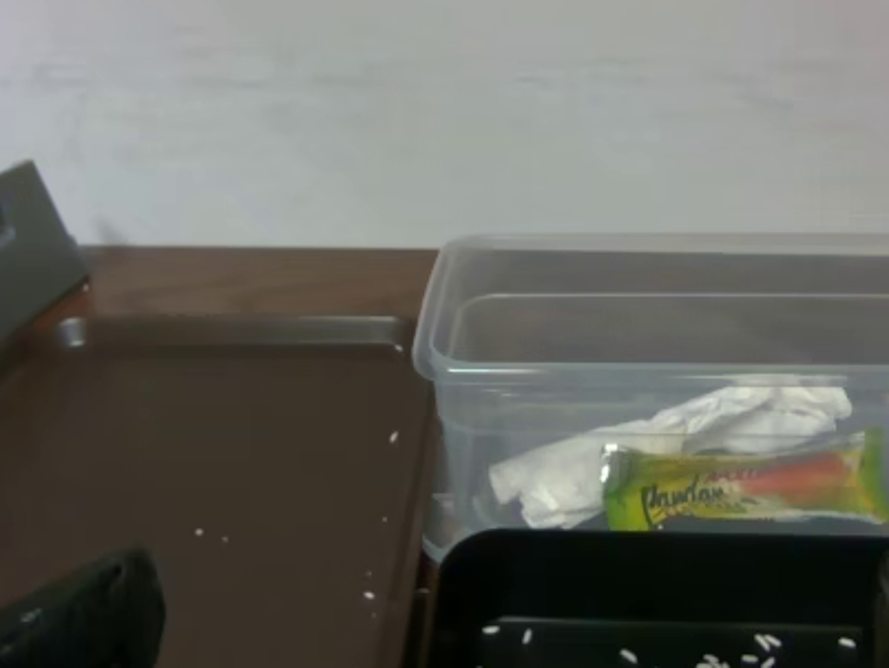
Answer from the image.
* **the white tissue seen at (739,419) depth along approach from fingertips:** 17 cm
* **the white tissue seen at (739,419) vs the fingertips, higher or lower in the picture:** higher
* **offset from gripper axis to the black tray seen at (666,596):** 6 cm to the right, 14 cm down
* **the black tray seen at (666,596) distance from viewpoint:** 28 cm
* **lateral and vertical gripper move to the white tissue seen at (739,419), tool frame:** 9 cm to the right, 7 cm down
